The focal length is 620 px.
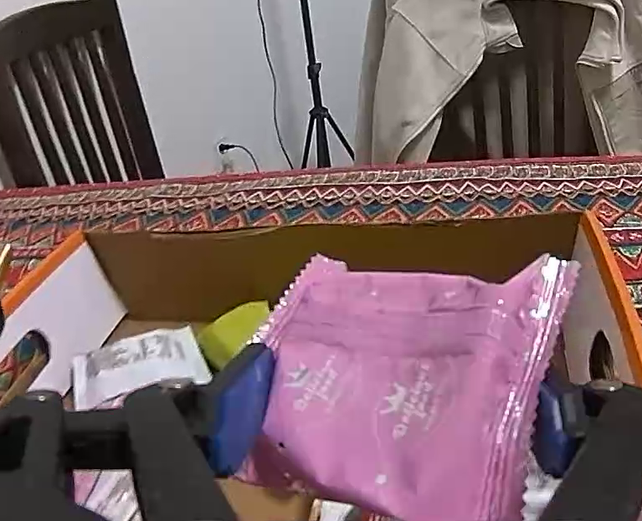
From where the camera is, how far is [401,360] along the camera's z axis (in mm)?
129

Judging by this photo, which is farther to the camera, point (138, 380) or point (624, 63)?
point (624, 63)

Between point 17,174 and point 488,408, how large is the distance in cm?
92.8

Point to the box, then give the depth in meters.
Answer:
(53, 303), 0.369 meters

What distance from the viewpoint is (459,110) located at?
1.12 m

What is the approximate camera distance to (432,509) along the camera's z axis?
4.12 inches

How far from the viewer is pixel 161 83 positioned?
131.8cm

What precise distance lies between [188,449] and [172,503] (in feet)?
0.04

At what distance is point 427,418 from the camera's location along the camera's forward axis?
0.12 meters

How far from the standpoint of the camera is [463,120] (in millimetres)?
1134

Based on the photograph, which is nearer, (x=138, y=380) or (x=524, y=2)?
(x=138, y=380)

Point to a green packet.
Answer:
[233, 334]

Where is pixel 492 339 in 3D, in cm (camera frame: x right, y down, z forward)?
(3.4, 1.6, 12.2)

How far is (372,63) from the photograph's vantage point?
3.709ft

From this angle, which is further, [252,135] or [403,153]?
[252,135]

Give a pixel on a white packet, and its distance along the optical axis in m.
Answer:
(137, 363), 0.347 m

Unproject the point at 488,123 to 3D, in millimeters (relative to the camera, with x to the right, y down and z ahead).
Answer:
(314, -258, 1125)

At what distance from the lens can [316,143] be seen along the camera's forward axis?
74.50 inches

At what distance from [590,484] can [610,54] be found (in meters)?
1.07

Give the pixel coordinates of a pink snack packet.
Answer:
[413, 400]

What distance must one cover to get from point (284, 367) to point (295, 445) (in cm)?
1.9
